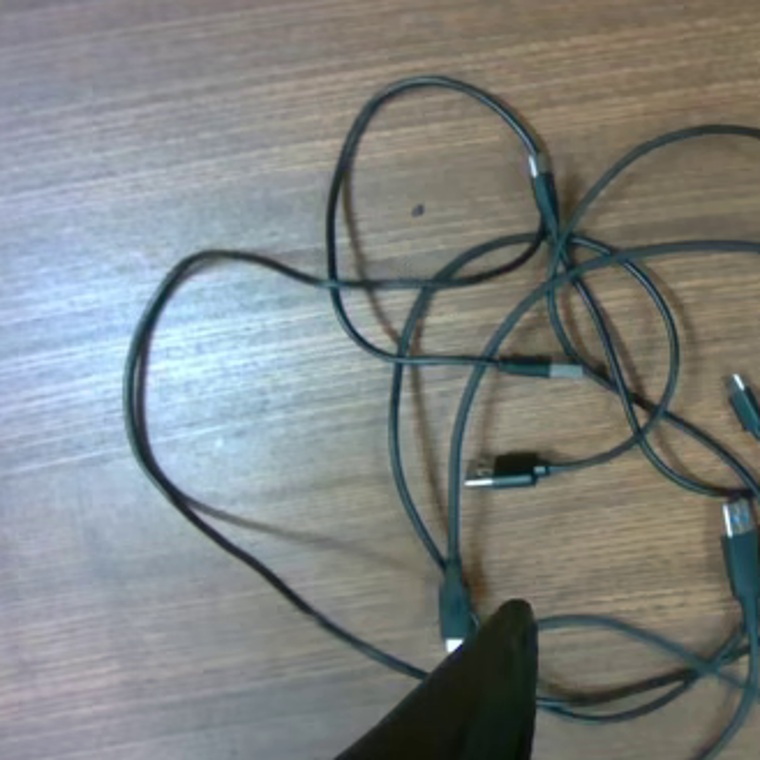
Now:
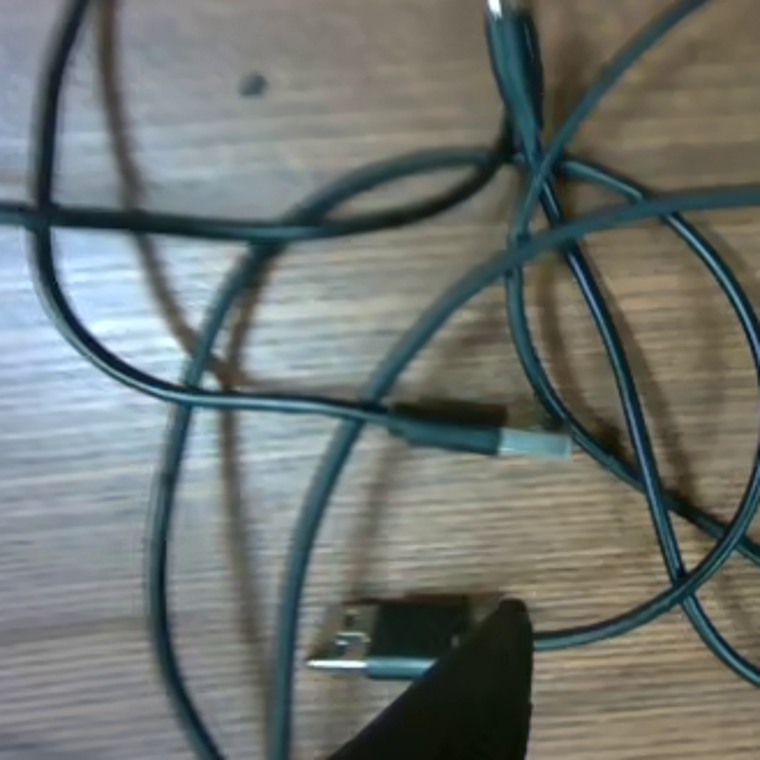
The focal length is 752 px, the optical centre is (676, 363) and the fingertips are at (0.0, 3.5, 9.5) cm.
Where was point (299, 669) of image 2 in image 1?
[461, 488]
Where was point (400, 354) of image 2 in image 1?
[500, 334]
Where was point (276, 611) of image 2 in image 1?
[445, 465]
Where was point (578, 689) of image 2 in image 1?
[593, 496]
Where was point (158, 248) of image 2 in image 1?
[376, 292]
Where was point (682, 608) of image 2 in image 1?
[640, 447]
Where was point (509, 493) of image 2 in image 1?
[553, 400]
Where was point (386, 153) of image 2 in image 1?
[485, 239]
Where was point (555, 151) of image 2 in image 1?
[566, 234]
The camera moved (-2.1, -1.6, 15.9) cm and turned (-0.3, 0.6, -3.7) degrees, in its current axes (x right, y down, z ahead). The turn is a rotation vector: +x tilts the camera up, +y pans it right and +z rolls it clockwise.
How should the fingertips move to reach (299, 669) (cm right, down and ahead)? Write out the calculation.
In image 1: (461, 488)
Lens distortion: small
With the camera's turn undone = (461, 488) rotated by (0.3, -0.6, 3.7) degrees = (445, 470)
Parallax in y = 470 - 669 = -199 px
Pixels from centre = 470 - 363 = 107 px
Depth = (focal length * move down - pixels from centre * move ahead) / parallax = (752 * (-1.6) - 107 * 15.9) / (-199) = (-1203.2 - 1701.3) / (-199) = -2904.5 / (-199) = 14.6 cm
Right of the camera = (x - centre x) * depth / focal length = (299 - 676) * 14.6 / 752 = -7.3 cm
Down from the camera = (y - centre y) * depth / focal length = (669 - 363) * 14.6 / 752 = 5.9 cm
From the fingertips = (right, down, depth) - fingertips = (-7.3, 5.9, 14.6) - (0.0, 3.5, 9.5) = (-7.3, 2.4, 5.1) cm
Would the fingertips close on that exact spot? no
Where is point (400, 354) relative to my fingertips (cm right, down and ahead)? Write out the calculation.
In image 1: (500, 334)
Lens distortion: small
With the camera's turn undone = (500, 334) rotated by (0.3, -0.6, 3.7) degrees = (494, 318)
Parallax in x = 494 - 400 = 94 px
Pixels from centre = 494 - 676 = -182 px
Depth = (focal length * move right - pixels from centre * move ahead) / parallax = (752 * (-2.1) - (-182) * 15.9) / 94 = (-1579.2 - (-2893.8)) / 94 = 1314.6 / 94 = 14.0 cm
Right of the camera = (x - centre x) * depth / focal length = (400 - 676) * 14.0 / 752 = -5.1 cm
Down from the camera = (y - centre y) * depth / focal length = (354 - 363) * 14.0 / 752 = -0.2 cm
From the fingertips = (right, down, depth) - fingertips = (-5.1, -0.2, 14.0) - (0.0, 3.5, 9.5) = (-5.1, -3.7, 4.5) cm
Would the fingertips close on that exact spot? no
